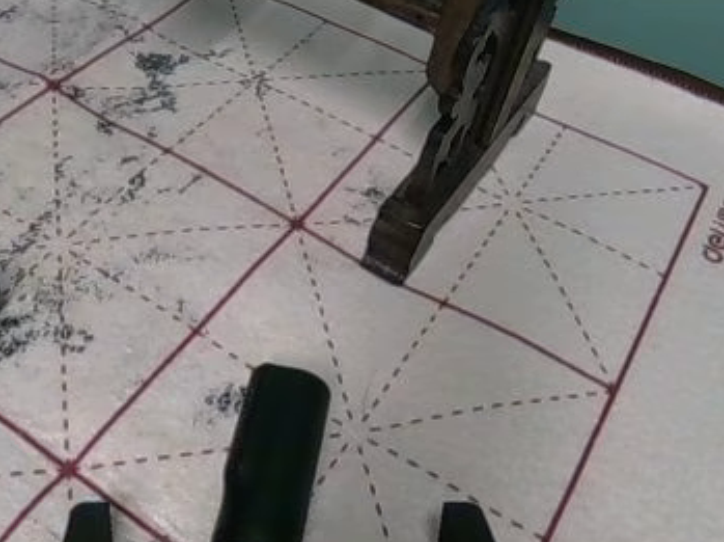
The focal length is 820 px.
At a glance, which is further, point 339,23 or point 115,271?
point 339,23

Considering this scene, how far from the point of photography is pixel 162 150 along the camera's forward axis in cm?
25.7

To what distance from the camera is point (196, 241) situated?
9.23 inches

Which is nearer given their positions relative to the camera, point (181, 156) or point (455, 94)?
point (455, 94)

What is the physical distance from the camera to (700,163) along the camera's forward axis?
0.295m

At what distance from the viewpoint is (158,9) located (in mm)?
307

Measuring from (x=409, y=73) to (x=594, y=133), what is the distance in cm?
6.7

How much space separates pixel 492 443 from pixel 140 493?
0.286 feet

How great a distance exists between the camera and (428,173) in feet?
0.730

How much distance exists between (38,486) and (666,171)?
0.223 metres

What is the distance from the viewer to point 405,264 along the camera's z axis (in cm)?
23.3

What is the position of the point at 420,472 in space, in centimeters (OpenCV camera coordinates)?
(1.3, 4.8, 20.0)

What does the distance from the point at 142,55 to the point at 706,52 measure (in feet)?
0.684

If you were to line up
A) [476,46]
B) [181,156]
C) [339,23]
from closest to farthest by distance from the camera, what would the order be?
[476,46] < [181,156] < [339,23]

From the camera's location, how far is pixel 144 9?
0.306 m

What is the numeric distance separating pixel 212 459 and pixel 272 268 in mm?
62

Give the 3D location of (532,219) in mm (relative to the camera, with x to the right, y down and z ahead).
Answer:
(52, -16, 264)

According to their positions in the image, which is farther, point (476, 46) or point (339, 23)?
point (339, 23)

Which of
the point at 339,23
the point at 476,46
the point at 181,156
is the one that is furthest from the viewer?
the point at 339,23

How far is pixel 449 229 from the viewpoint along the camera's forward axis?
0.256 m

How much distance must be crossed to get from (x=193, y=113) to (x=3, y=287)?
9.3cm

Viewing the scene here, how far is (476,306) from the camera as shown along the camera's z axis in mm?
237

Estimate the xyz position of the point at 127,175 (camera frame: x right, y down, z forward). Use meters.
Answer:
(-0.073, -0.030, 0.247)
